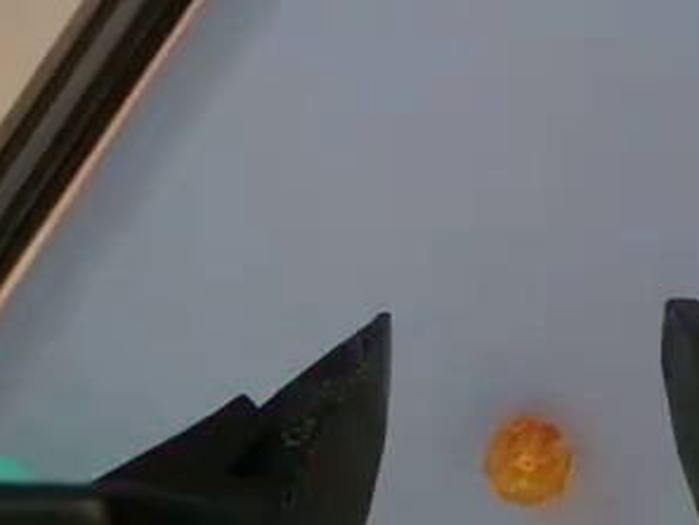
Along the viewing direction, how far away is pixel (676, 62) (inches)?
Roughly 8.0 in.
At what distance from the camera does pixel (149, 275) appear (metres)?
Roughly 0.248 m.
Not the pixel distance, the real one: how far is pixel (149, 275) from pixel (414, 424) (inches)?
Roughly 3.8 in.
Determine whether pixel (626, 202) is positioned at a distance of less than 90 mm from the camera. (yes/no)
No.
